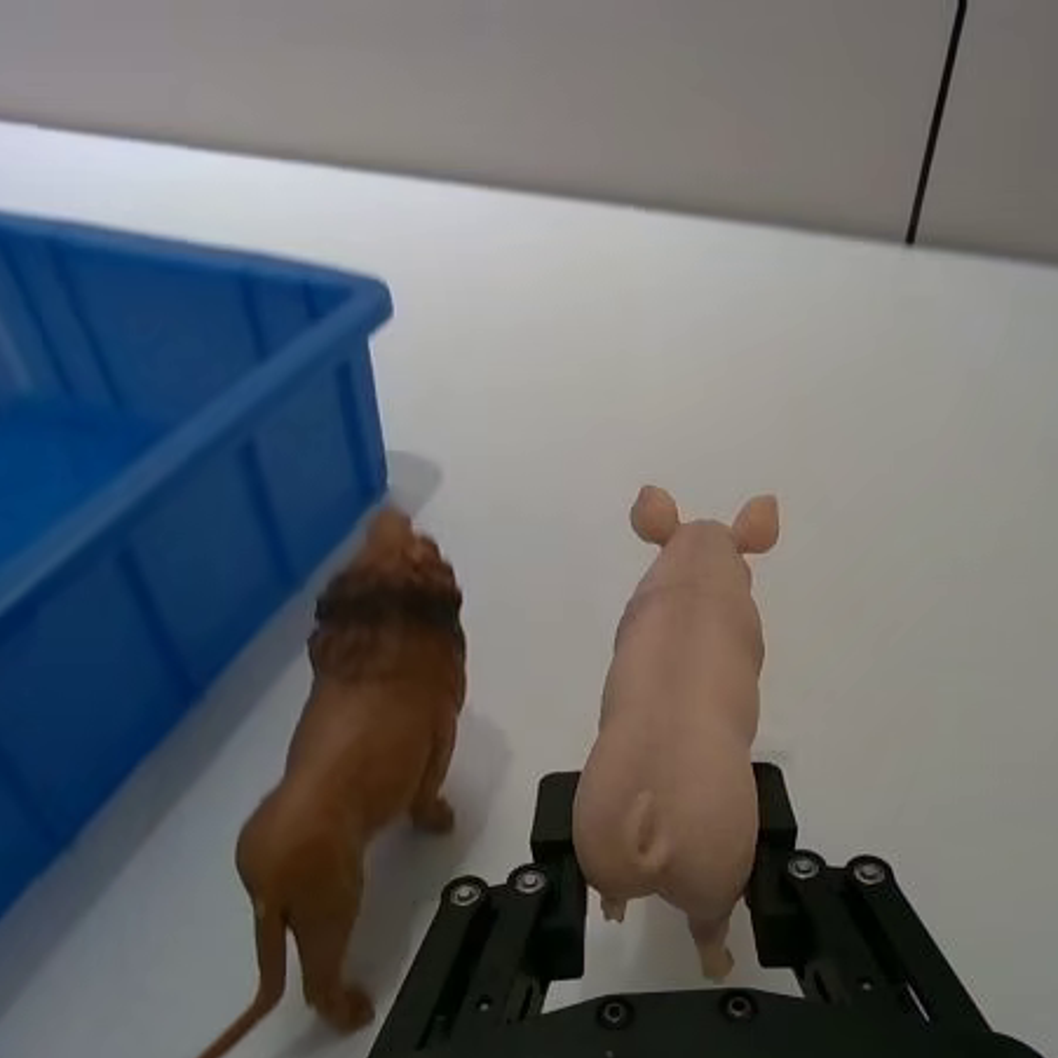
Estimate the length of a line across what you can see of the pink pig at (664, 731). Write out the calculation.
Real size ≈ 2.7 cm
Edges: (598, 726), (753, 738)
Size in pixels = √((753 − 598)² + (738 − 726)²) = 155 px
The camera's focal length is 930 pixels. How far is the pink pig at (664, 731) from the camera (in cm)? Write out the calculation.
Depth = focal length × real size / size in pixels = 930 × 2.7 / 155 = 16.2 cm
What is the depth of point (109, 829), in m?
0.22
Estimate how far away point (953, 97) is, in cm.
45.7
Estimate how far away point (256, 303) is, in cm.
29.8
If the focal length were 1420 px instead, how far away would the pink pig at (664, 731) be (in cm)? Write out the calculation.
Depth = focal length × real size / size in pixels = 1420 × 2.7 / 155 = 24.7 cm
